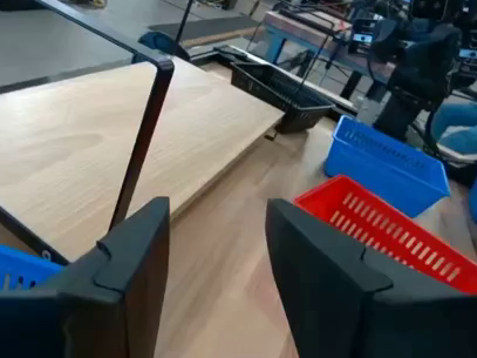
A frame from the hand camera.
**Question:** If the blue basket at (400,174) is the target, which direction of camera turn would worsen the aim, right or left?
**Answer:** left

**Question:** To set a cup down right next to the blue basket at (400,174), which side of the image should it go on, left or right?
**Answer:** right

**Question:** After a left-right mirror of this image, would the red basket at (340,201) sit in the left or right half?
**Answer:** left

